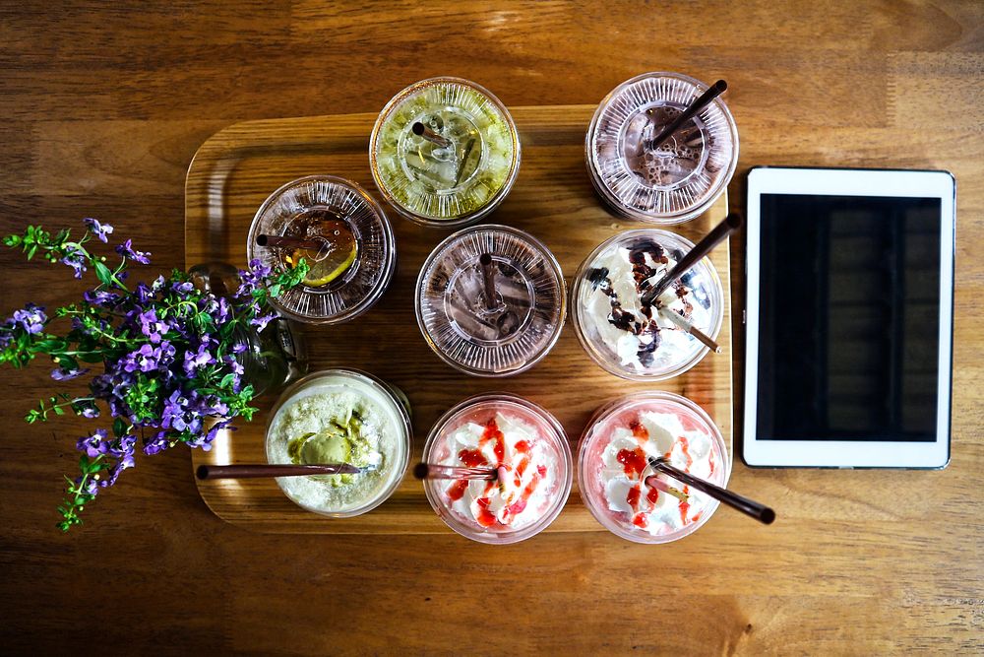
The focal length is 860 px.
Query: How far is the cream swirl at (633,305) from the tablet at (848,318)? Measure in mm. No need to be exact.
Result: ~205mm
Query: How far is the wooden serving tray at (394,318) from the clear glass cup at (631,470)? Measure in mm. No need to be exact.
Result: ~205mm
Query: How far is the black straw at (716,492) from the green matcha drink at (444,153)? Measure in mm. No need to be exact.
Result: ~291mm
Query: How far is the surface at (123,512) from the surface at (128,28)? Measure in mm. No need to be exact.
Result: ~400mm
